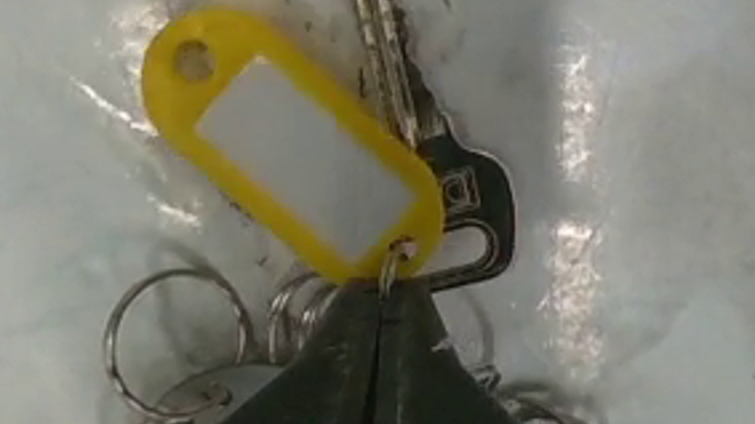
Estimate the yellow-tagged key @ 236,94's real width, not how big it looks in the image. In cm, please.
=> 2.2cm
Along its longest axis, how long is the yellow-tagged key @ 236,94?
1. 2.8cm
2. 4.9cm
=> 2
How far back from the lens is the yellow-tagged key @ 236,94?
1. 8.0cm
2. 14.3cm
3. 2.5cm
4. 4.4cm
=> 2
